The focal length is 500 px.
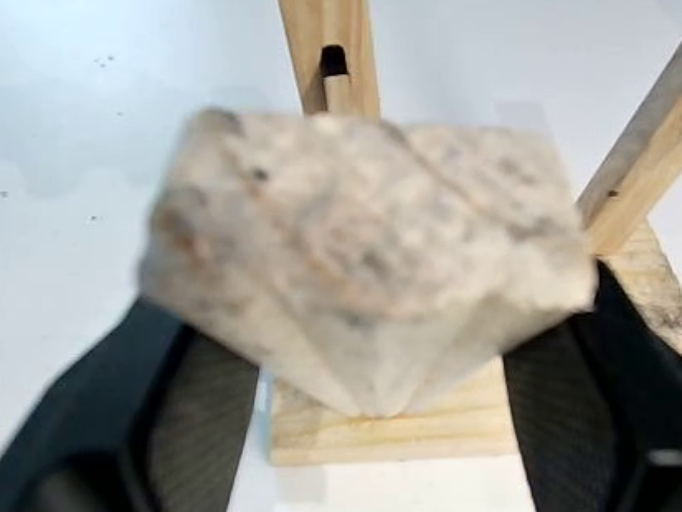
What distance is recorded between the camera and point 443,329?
66 millimetres

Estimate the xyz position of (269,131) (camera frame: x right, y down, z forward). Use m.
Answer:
(-0.009, -0.016, 0.064)

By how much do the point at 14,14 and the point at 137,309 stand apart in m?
0.443

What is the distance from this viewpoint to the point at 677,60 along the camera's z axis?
0.567 feet

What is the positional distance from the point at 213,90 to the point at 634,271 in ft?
0.967

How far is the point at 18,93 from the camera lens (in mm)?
350

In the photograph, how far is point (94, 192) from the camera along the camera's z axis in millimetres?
308

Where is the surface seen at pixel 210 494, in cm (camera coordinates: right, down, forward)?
(-1.8, 3.3, 7.2)

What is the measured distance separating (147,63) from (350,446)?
308 millimetres

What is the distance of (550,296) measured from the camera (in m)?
0.061

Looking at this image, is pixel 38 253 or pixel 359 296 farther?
pixel 38 253

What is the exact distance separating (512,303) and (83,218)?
0.293 meters

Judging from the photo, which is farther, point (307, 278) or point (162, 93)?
point (162, 93)

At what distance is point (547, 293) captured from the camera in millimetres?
61

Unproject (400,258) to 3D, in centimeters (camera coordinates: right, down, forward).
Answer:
(0.7, 0.0, 5.9)

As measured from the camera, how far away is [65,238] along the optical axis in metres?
0.291

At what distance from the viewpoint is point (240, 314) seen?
63mm

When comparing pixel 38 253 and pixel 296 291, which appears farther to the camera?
pixel 38 253

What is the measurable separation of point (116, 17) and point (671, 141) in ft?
1.311

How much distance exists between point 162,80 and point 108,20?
0.282 ft

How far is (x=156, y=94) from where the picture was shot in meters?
0.355
